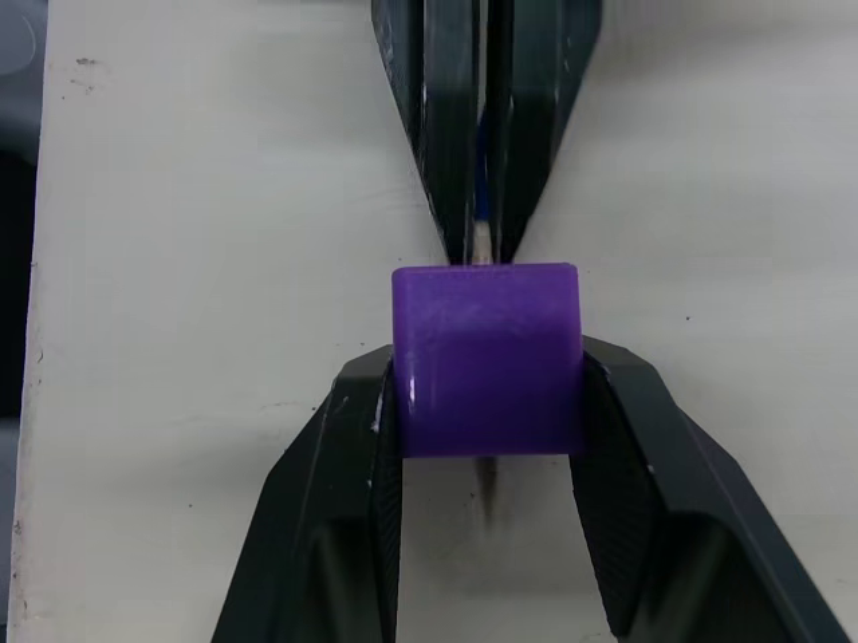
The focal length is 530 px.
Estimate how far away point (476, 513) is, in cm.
8.9
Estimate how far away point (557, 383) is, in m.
0.078
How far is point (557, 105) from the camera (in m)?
0.084
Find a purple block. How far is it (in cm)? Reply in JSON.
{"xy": [487, 335], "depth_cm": 8.0}
